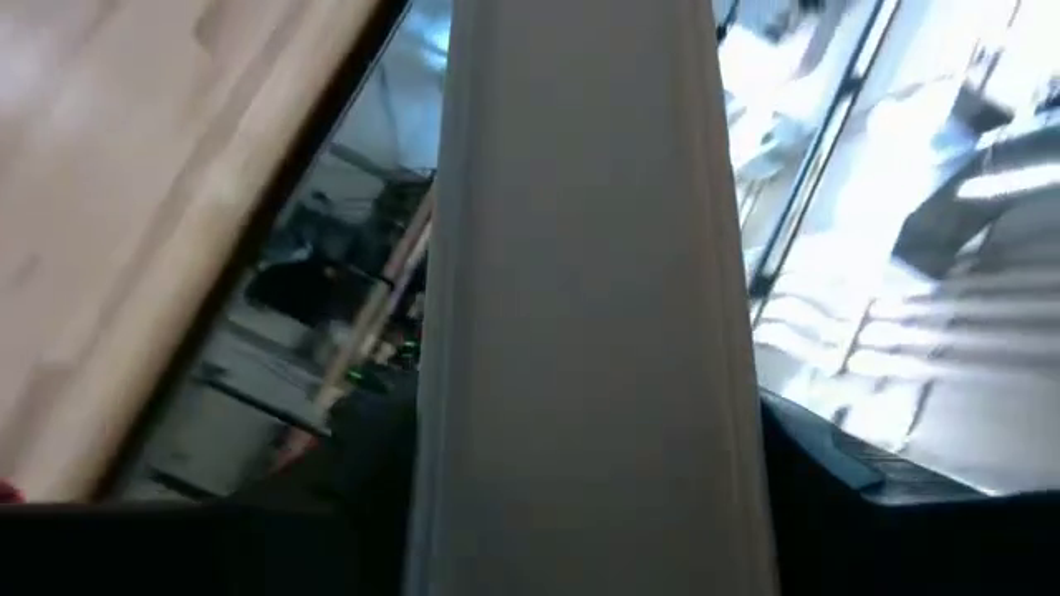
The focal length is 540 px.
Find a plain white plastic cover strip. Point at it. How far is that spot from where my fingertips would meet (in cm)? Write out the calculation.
Where the fingertips would meet: pixel (581, 391), depth ≈ 10.9 cm
Plain white plastic cover strip: pixel (590, 490), depth ≈ 7.7 cm
Forward = object depth - fingertip depth = 7.7 - 10.9 = -3.2 cm
Right of the fingertips ≈ -0.2 cm
Down from the fingertips ≈ 0.9 cm
Distance = sqrt(forward^2 + right^2 + down^2) = sqrt((-3.2)^2 + (-0.2)^2 + 0.9^2) = 3.3 cm
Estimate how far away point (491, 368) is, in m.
0.083
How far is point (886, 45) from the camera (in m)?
2.963
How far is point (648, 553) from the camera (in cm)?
7.5
